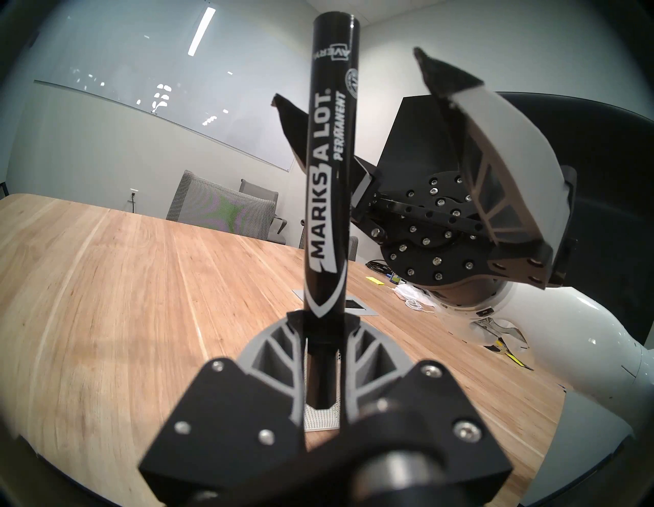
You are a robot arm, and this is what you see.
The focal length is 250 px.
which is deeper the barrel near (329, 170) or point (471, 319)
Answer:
point (471, 319)
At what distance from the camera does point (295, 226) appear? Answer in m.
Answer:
2.613 meters
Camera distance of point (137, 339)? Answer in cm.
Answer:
28.1 centimeters
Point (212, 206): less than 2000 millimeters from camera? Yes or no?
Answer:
yes
